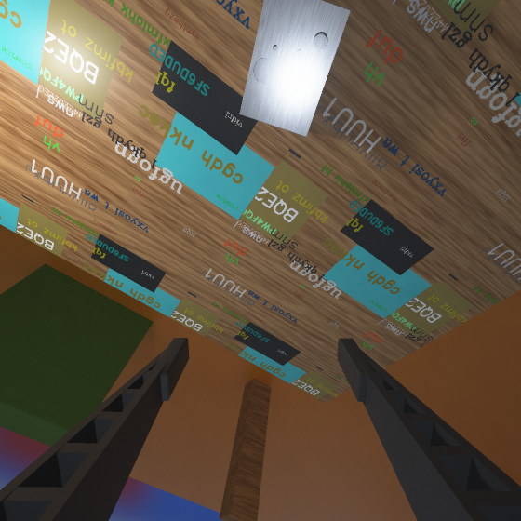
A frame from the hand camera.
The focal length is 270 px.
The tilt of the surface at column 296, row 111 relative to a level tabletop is 0 deg.
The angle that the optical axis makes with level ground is 57 deg.
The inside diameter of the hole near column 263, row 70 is 3 centimeters.
